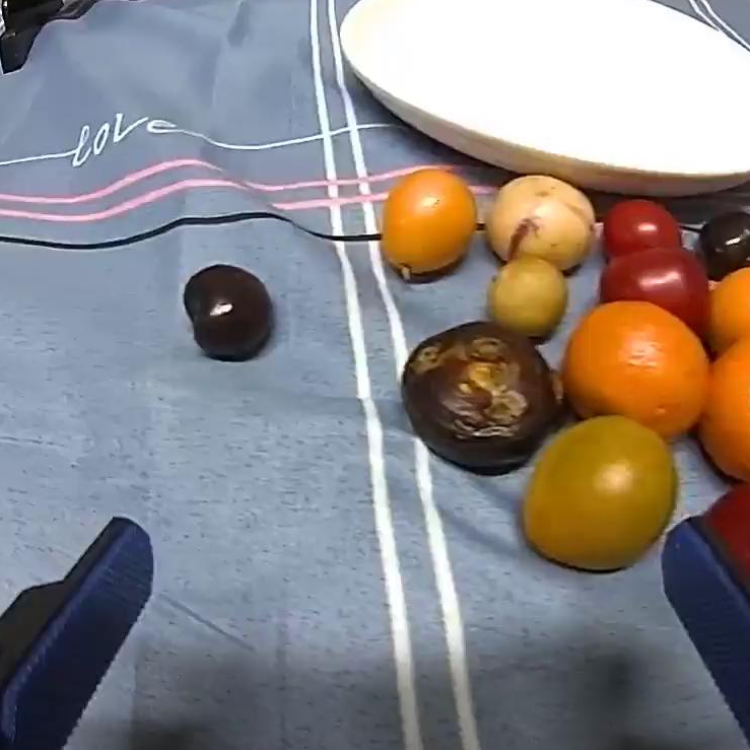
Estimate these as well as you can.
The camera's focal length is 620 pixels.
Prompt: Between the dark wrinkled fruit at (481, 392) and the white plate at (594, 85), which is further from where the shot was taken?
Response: It would be the white plate.

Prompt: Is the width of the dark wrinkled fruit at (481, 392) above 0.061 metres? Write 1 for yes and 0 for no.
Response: 0

